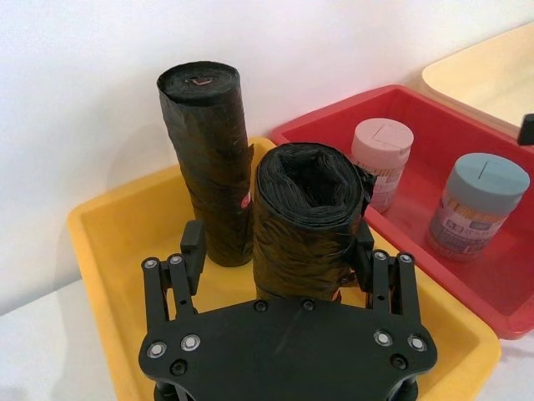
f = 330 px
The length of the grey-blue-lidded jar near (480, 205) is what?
~9.1 cm
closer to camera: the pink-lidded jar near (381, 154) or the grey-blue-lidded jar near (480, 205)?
the grey-blue-lidded jar
